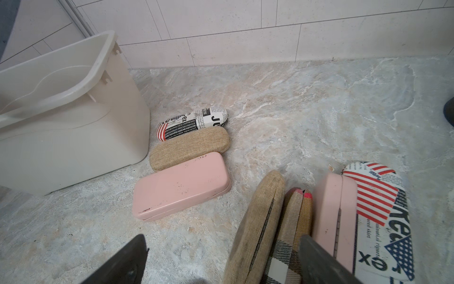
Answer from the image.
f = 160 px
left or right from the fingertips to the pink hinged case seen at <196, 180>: left
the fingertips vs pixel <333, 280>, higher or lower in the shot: higher
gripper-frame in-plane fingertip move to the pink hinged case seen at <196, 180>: left: 1.6 inches; down: 2.8 inches
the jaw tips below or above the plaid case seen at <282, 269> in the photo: above
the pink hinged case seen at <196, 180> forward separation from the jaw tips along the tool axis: 5.9 inches
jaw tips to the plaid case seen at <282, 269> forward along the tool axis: 1.1 inches
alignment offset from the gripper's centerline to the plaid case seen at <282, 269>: right: 2.4 inches; down: 3.0 inches
